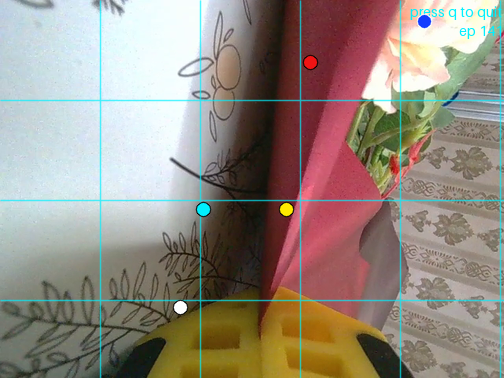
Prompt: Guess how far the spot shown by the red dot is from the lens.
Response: Around 2.5in.

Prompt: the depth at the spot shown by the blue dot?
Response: Its depth is about 4.1in.

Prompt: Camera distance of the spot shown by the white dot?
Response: The depth is 2.9in.

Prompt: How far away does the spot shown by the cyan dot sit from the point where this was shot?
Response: 2.8in from the camera.

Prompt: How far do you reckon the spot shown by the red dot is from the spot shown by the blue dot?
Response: 2.8in

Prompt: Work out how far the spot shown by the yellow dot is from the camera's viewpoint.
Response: Approximately 2.6in.

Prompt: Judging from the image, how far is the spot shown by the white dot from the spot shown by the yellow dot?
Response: Somewhere around 1.4in.

